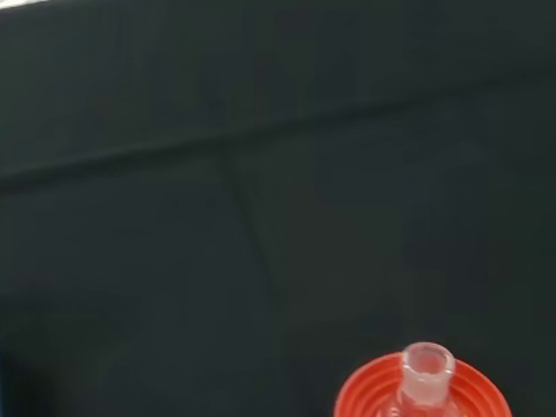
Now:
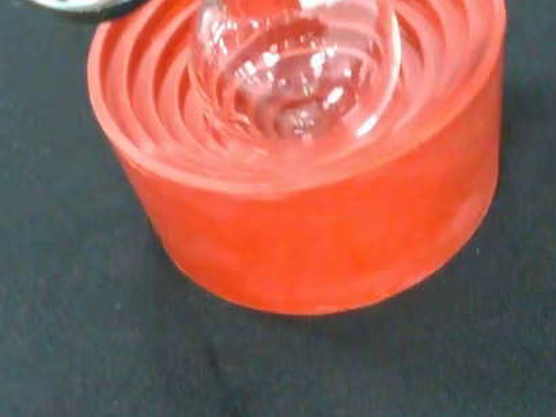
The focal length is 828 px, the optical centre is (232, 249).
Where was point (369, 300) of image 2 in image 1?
out of view
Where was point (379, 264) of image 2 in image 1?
out of view
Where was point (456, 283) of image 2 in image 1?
out of view
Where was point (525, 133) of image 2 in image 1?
out of view
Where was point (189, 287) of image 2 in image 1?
out of view
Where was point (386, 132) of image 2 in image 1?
out of view
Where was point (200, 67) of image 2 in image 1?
out of view
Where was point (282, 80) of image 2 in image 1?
out of view
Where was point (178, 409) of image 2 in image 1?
out of view
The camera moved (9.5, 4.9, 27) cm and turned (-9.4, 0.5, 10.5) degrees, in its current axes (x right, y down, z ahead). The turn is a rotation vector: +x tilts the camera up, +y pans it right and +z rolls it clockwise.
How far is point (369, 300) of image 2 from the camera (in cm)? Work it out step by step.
Same point in image 1: out of view, so can't triangulate
Depth by eye ≈ 19.8 cm
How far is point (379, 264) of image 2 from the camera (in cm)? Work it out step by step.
Same point in image 1: out of view, so can't triangulate
Depth by eye ≈ 18.7 cm
